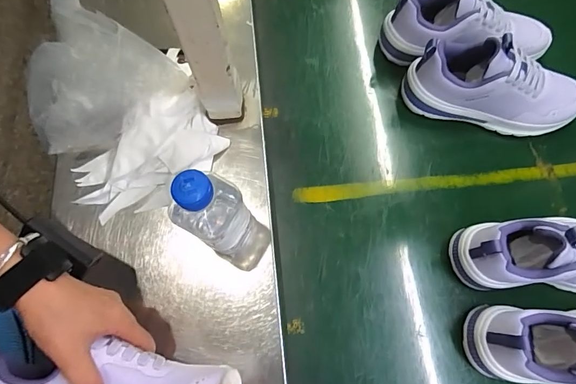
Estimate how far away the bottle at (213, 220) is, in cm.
39.3
